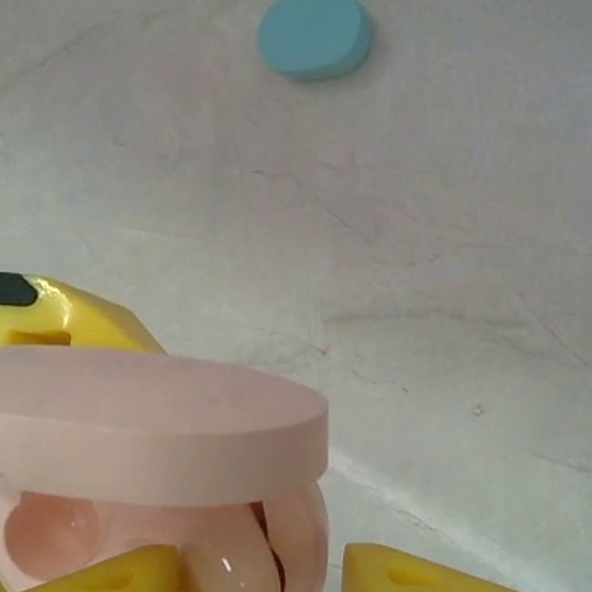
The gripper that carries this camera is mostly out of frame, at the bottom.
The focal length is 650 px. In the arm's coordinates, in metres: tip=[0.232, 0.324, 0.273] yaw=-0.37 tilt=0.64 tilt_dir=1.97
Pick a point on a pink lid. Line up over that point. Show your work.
Pink lid: pixel (94, 422)
Spot straight below the gripper: (260, 577)
Error right in the image ≈ -0.002 m
Error up in the image ≈ 0.027 m
Image right, in the arm's axes = (cos(yaw), sin(yaw)) = (cos(-0.37), sin(-0.37)) = (0.932, -0.362)
Image up, in the arm's axes = (-sin(yaw), cos(yaw)) = (0.362, 0.932)
Move = error right × image right + error up × image up = -0.002 × (0.932, -0.362) + 0.027 × (0.362, 0.932) = (0.008, 0.026) m
Goal = tip + move = (0.232, 0.324) + (0.008, 0.026) = (0.240, 0.350) m
Length of the move = √(0.008² + 0.026²) = 0.027 m
Lined up to begin with (within 0.02 m)? 0.027 ≥ 0.02, so no
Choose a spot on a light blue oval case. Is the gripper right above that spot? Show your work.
Light blue oval case: pixel (317, 33)
Spot straight below the gripper: (260, 577)
Error right in the image ≈ -0.084 m, ignoring height (the point only appears right of the landing spot because of the viewpoint)
Error up in the image ≈ 0.186 m
Image right, in the arm's axes = (cos(yaw), sin(yaw)) = (cos(-0.37), sin(-0.37)) = (0.932, -0.362)
Image up, in the arm's axes = (-sin(yaw), cos(yaw)) = (0.362, 0.932)
Move = error right × image right + error up × image up = -0.084 × (0.932, -0.362) + 0.186 × (0.362, 0.932) = (-0.011, 0.204) m
Goal = tip + move = (0.232, 0.324) + (-0.011, 0.204) = (0.221, 0.528) m
Length of the move = √((-0.011)² + 0.204²) = 0.204 m
Lined up (within 0.02 m)? 0.204 ≥ 0.02, so no
